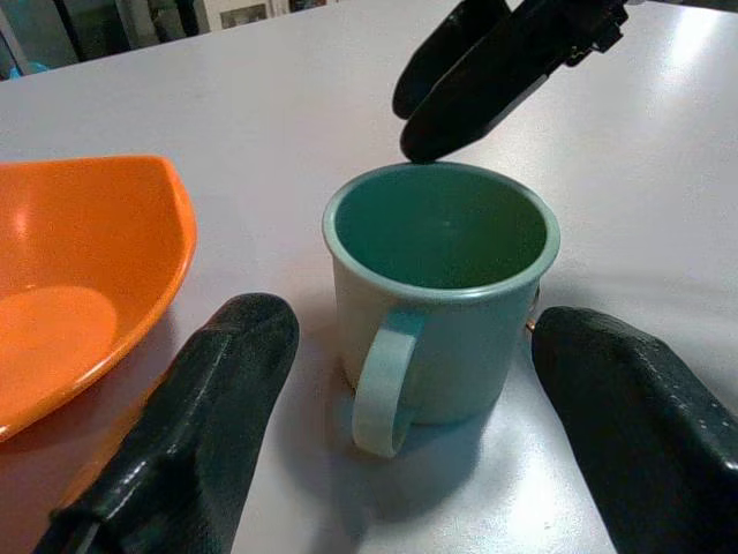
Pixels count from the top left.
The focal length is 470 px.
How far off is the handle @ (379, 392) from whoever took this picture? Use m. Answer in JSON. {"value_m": 0.139}
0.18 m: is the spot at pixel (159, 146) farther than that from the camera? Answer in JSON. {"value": true}
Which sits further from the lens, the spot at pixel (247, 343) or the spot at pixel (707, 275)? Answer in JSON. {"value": "spot at pixel (707, 275)"}
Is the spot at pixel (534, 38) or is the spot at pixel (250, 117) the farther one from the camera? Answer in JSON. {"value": "spot at pixel (250, 117)"}
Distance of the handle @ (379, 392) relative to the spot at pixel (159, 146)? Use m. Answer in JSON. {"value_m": 0.329}
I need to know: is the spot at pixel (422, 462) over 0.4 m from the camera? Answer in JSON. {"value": false}
